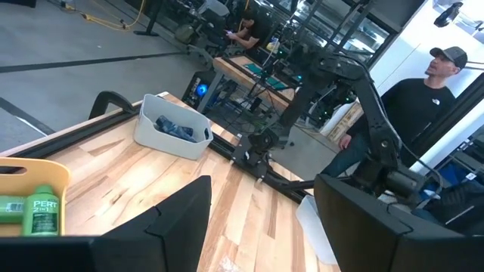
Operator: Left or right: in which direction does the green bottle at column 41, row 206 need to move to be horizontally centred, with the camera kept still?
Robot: right
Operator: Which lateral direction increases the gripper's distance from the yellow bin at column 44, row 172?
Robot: right
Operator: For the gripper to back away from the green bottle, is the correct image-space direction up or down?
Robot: up
